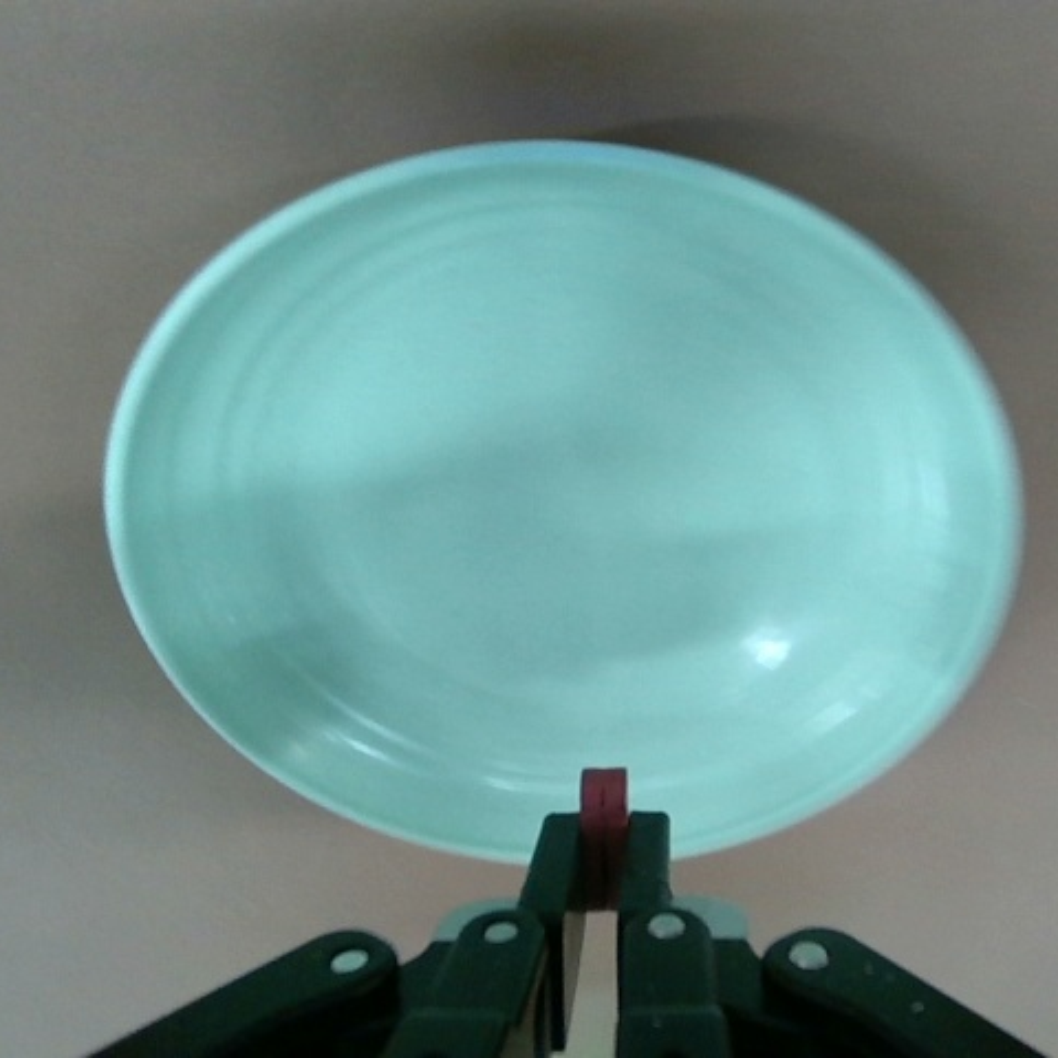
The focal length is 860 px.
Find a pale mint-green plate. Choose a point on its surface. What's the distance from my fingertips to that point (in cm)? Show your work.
Where the fingertips would meet: at (603, 861), depth ~ 16.4 cm
Pale mint-green plate: at (534, 461), depth ~ 19.8 cm
Forward = object depth - fingertip depth = 19.8 - 16.4 = 3.4 cm
Right of the fingertips ~ -1.8 cm
Down from the fingertips ~ -8.0 cm
Straight-line distance = sqrt(forward**2 + right**2 + down**2) = sqrt(3.4**2 + (-1.8)**2 + (-8.0)**2) = 8.9 cm
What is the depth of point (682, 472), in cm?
20.1
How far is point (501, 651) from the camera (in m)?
0.23
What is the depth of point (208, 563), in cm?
19.6
